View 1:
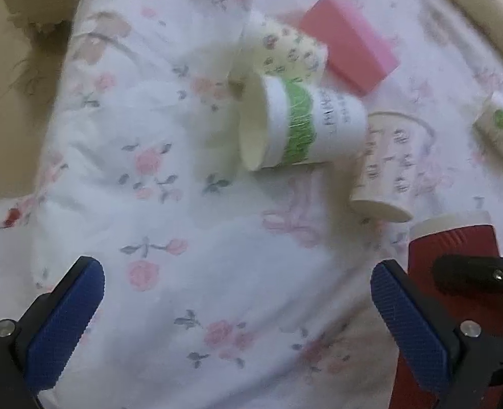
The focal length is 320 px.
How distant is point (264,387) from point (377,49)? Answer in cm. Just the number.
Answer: 29.2
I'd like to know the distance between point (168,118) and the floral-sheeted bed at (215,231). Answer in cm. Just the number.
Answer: 9.7
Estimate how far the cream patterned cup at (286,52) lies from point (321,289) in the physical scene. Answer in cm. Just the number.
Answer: 17.9
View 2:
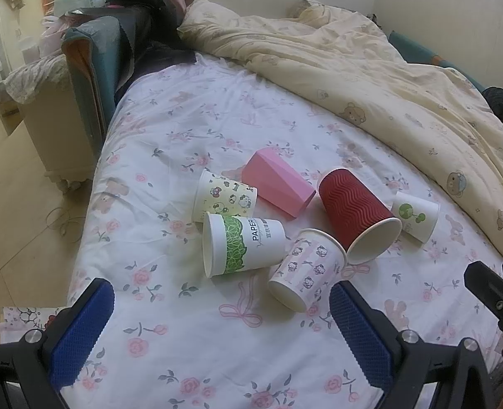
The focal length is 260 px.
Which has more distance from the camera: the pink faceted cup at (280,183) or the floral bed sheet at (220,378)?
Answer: pink faceted cup
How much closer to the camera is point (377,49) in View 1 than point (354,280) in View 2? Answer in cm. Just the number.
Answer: 5.9
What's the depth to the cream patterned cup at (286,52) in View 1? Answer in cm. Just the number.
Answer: 21.7
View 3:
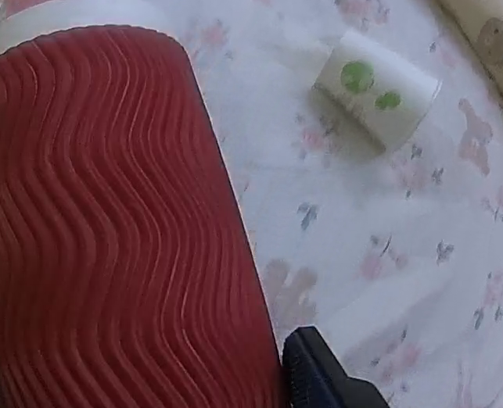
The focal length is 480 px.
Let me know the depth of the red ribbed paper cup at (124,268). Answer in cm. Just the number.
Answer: 8.9
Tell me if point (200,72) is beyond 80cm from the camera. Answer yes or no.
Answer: No.
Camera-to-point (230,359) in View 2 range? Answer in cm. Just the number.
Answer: 21.7
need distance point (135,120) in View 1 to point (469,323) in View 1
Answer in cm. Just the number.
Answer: 23.8
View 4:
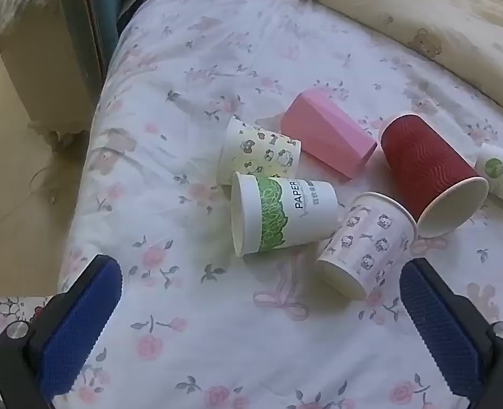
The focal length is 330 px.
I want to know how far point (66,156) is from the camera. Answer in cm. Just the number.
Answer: 97.2
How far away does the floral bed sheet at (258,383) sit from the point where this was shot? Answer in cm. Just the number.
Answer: 22.4
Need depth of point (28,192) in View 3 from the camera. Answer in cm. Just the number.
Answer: 9.3
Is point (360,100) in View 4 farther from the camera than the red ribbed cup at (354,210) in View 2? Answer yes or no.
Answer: Yes.
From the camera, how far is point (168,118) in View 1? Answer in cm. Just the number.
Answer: 23.6
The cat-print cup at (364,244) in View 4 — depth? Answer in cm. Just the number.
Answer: 24.3
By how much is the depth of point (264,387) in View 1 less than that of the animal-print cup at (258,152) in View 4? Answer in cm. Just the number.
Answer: 10.0
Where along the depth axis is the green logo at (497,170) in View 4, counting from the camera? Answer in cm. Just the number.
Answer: 31.0
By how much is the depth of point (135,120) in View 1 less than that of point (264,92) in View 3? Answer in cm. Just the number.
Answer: 12.2
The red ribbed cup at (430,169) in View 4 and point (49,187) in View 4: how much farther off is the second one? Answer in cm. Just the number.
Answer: 63.1
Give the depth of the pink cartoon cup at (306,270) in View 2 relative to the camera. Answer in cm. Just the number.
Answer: 24.4
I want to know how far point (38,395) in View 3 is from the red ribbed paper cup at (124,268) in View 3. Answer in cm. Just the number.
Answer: 3.1
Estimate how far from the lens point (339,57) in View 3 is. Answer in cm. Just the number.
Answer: 33.6
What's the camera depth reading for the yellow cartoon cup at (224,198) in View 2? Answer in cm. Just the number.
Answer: 29.4
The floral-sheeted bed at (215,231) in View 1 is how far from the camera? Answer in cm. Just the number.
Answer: 22.0
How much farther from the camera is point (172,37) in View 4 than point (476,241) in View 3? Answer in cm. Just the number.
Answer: 8.1
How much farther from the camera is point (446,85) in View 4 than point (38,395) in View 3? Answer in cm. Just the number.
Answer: 36.7
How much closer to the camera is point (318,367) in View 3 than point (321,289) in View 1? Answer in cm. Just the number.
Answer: 13.1
